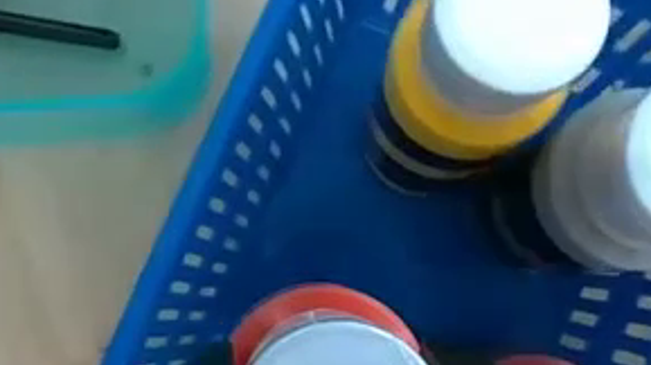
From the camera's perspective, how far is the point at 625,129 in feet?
0.38

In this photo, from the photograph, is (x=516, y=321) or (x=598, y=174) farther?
(x=516, y=321)

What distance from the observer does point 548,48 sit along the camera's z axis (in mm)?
116

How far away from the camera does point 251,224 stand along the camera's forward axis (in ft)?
0.66

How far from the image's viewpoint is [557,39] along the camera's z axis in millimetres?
117

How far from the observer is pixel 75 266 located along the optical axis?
0.21 metres

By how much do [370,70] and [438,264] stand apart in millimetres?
58

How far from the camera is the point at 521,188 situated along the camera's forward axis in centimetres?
15.7

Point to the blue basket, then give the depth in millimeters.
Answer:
[235,262], 198 millimeters

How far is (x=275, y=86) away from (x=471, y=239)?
0.07 m

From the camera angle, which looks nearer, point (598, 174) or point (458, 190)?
point (598, 174)

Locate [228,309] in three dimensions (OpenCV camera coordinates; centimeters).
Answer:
(-2.8, 3.6, 20.6)

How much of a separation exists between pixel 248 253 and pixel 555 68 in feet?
0.36

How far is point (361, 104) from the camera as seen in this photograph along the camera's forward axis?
0.21 m

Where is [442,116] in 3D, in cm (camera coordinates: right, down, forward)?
(2.0, -1.1, 13.3)

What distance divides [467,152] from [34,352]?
0.453 feet

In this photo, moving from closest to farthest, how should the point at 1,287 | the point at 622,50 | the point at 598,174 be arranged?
1. the point at 598,174
2. the point at 622,50
3. the point at 1,287

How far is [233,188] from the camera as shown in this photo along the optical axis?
0.17m
